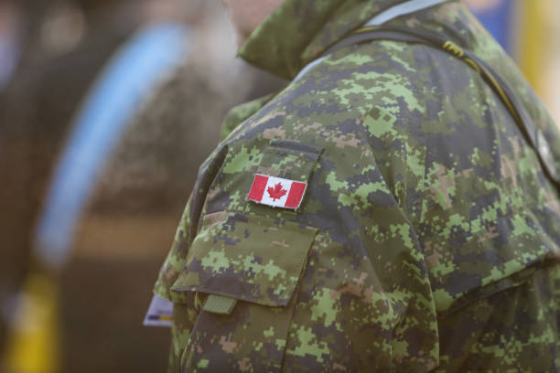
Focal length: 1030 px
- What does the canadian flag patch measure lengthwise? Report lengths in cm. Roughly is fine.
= 5
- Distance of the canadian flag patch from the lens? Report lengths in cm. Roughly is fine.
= 92
